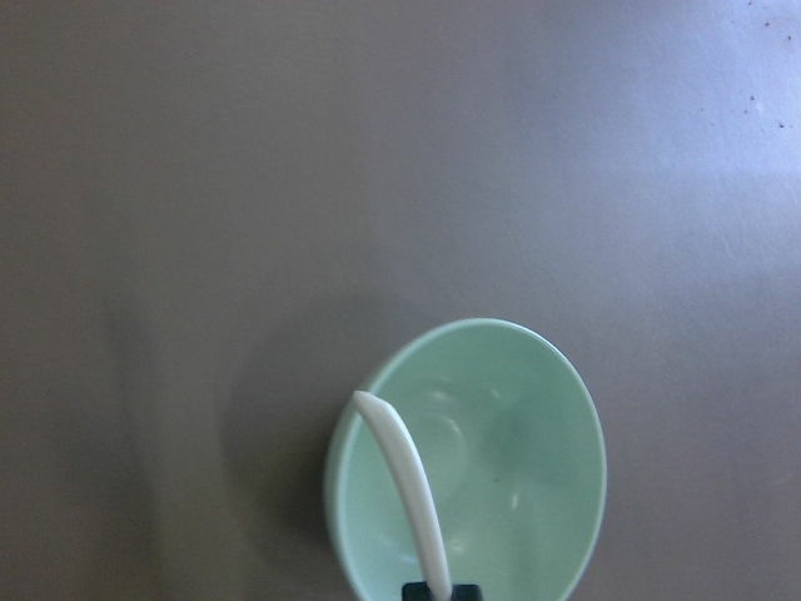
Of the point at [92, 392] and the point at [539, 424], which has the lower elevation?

The point at [92, 392] is lower.

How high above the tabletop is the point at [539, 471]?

Its height is 1.8 cm.

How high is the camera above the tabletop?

It's 25.3 cm up.

